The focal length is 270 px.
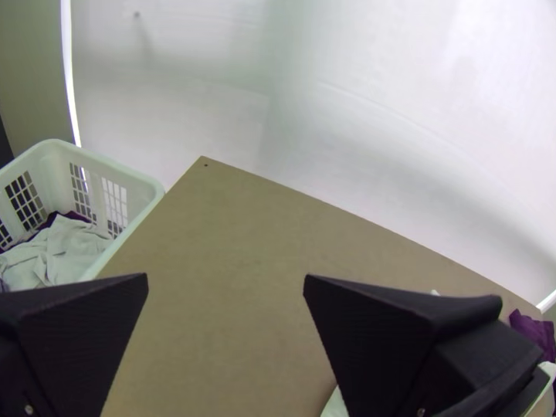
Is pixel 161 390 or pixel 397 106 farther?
pixel 397 106

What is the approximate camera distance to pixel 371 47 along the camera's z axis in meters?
0.371

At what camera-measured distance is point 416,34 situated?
0.333 m

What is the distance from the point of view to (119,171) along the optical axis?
450 millimetres

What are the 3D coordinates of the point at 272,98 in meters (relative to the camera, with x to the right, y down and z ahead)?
(-0.005, -0.204, 0.467)

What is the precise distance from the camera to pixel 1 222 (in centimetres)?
36.4

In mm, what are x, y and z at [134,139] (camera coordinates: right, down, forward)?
(-346, -175, 572)

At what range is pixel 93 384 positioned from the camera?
5.0cm

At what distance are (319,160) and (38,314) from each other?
1.739 ft

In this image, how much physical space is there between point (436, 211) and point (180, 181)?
56.0 centimetres

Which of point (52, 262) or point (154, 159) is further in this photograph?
point (154, 159)

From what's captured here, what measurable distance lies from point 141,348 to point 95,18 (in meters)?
0.640

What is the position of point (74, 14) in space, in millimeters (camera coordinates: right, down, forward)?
(-432, -464, 350)

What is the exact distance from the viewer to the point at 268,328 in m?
0.313

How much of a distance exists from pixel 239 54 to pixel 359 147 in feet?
0.932

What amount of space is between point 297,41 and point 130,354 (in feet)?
1.698

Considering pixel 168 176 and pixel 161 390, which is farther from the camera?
pixel 168 176

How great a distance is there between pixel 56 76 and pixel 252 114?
1.834 ft

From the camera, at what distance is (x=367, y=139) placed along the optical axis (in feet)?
1.586

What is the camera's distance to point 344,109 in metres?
0.456

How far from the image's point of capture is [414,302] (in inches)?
2.39
